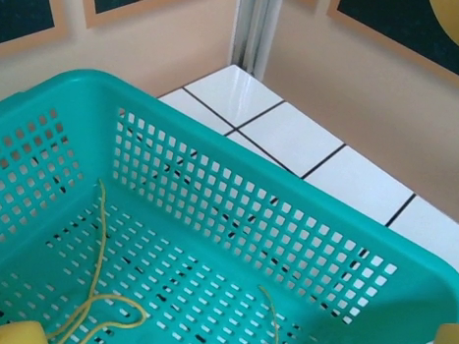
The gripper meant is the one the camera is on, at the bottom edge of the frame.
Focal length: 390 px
**Give the straight-line distance between the teal basket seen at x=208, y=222 and the tool tip.**
Roughly 10.0 in.

